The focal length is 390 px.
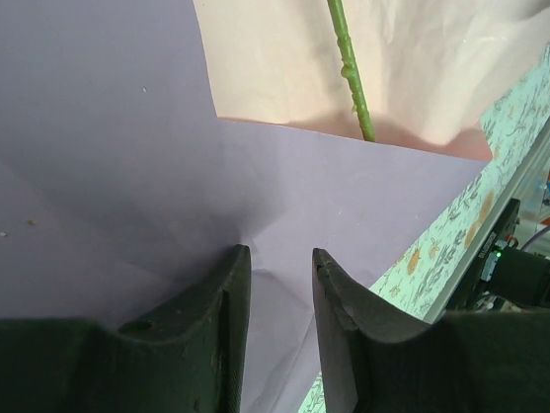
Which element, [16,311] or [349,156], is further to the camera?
[349,156]

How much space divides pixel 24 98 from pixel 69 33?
0.018 m

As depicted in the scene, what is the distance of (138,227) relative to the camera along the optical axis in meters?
0.112

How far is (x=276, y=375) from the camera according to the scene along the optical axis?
0.197m

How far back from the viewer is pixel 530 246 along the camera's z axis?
0.725 m

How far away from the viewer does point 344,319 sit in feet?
0.255

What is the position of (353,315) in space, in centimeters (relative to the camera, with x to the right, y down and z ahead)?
(1.6, 2.3, 8.0)

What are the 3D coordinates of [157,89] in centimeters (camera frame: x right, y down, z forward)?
(-3.1, -3.1, 10.3)

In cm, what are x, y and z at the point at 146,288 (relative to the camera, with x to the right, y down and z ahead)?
(-4.0, 2.5, 12.1)

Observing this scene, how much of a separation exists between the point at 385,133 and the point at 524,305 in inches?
14.29

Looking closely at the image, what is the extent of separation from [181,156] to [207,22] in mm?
39

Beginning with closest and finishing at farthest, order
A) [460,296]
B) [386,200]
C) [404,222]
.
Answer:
[386,200], [404,222], [460,296]

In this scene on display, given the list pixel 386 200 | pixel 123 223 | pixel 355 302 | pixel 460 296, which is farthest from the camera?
pixel 460 296

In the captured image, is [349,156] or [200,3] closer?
[200,3]

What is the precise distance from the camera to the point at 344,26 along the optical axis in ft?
0.453

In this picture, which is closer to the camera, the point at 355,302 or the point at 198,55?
the point at 355,302

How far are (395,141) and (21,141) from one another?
0.537ft

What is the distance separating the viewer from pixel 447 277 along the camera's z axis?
39.0cm

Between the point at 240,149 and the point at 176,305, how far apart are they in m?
0.061

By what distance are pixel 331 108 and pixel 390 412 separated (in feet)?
0.427

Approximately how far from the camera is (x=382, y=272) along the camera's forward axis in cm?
25.1

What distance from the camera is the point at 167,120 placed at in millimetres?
108

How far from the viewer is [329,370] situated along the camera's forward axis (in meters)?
0.095
